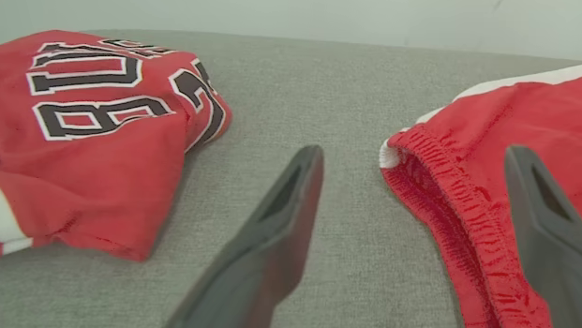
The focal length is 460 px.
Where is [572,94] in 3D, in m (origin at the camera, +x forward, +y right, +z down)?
(0.322, 0.219, -0.053)

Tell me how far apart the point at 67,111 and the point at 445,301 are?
0.213 meters

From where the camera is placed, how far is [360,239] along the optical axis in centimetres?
23.1

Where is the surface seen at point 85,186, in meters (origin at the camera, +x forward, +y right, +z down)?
(0.228, -0.087, 0.009)

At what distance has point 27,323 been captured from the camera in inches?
8.62

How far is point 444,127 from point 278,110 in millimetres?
123

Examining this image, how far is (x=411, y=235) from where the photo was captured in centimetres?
23.0

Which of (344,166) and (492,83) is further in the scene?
(492,83)

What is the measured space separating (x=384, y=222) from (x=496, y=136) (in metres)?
0.093

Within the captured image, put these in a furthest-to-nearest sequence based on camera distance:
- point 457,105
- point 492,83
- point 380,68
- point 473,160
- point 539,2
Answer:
point 539,2 > point 380,68 > point 492,83 > point 457,105 > point 473,160

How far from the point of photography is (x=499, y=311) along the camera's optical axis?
0.173 meters

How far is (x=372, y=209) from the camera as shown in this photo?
9.61 inches

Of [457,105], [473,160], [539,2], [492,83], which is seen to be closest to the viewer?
[473,160]

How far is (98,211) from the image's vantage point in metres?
0.220

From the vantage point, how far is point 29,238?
22.2 centimetres

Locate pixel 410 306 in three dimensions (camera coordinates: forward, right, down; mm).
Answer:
(205, 52, 64)

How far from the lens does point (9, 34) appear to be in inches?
25.63

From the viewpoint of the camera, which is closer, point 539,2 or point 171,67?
point 171,67

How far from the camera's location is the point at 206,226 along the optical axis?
0.247 metres

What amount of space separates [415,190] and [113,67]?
175 mm

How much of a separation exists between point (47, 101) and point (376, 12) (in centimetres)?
41.3

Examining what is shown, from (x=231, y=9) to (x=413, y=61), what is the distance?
29.4 centimetres
